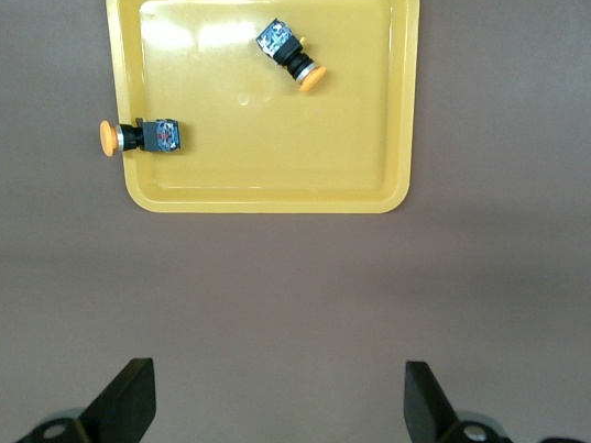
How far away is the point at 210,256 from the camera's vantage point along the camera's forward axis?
0.56 metres

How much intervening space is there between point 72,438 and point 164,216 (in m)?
0.46

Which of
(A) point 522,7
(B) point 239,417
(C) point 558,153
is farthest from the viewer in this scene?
(B) point 239,417

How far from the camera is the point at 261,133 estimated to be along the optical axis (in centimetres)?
51.3

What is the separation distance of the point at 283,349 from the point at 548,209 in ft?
1.28

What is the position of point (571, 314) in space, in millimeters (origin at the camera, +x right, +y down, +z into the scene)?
(369, 125, 551)

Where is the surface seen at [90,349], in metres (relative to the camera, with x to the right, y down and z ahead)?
(-0.285, 0.178, 0.604)

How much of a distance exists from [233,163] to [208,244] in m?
0.11

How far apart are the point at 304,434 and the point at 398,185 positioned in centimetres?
39.3

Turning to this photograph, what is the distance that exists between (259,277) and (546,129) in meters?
0.40

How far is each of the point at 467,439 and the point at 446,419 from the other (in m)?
0.01

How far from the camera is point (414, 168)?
512mm

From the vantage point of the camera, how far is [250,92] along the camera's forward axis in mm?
501

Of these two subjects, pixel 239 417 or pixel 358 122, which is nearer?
pixel 358 122

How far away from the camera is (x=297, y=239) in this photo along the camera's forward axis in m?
0.54

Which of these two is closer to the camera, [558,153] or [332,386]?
[558,153]

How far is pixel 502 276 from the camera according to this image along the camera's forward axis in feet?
1.78

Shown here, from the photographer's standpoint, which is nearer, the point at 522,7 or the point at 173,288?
the point at 522,7

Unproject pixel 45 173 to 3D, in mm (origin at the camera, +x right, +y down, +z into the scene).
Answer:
(-312, -61, 540)

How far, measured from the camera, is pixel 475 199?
1.699 ft

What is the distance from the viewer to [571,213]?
1.692 ft

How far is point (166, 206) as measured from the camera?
51.8 cm

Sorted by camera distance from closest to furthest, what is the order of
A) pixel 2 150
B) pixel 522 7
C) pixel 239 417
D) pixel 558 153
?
pixel 522 7 → pixel 558 153 → pixel 2 150 → pixel 239 417
